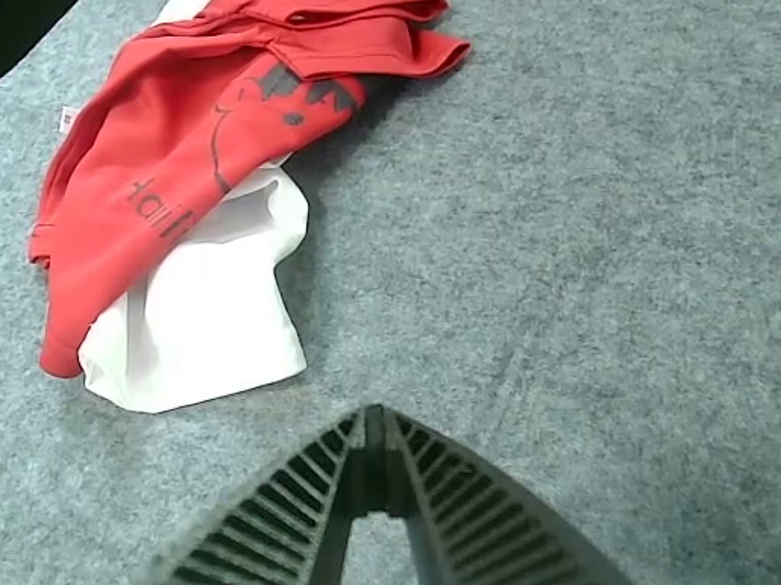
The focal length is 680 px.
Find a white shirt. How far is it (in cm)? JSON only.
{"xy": [210, 315], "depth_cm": 29.8}
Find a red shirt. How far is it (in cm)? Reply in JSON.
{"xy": [229, 111], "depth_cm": 33.3}
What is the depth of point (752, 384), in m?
0.269
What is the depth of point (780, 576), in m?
0.236
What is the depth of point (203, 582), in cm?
8.8
